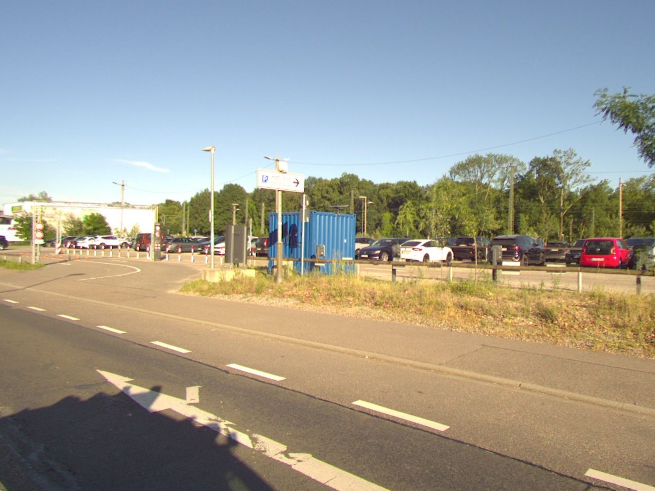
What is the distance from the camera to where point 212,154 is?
1651cm

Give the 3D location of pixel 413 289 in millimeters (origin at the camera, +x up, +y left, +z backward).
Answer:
(-931, -1903, -10452)

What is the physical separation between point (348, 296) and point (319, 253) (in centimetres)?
443

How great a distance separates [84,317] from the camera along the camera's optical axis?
371 inches

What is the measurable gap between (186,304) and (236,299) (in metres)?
1.22

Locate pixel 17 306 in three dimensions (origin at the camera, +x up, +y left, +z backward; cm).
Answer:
(-135, 701, -1129)

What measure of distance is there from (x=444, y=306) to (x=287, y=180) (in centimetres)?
643

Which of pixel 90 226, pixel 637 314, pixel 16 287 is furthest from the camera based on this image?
pixel 90 226

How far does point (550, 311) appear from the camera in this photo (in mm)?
7856

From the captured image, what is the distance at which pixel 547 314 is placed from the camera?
7.88 meters

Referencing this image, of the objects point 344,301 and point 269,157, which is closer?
point 344,301

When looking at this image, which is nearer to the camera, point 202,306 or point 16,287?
point 202,306

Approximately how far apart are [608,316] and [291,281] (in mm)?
7829

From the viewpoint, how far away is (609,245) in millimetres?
20169

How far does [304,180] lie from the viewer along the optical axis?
45.8 feet

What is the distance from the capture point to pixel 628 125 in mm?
8814

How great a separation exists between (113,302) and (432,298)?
312 inches

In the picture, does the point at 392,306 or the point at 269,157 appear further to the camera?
the point at 269,157

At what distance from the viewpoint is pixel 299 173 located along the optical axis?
14.0m

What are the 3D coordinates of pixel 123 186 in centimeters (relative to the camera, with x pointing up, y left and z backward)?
(743, 2606, -6252)

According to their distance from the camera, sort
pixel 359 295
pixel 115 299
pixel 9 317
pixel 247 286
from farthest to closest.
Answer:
1. pixel 247 286
2. pixel 115 299
3. pixel 359 295
4. pixel 9 317

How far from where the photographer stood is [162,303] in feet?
38.8

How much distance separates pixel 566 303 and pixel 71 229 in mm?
84337
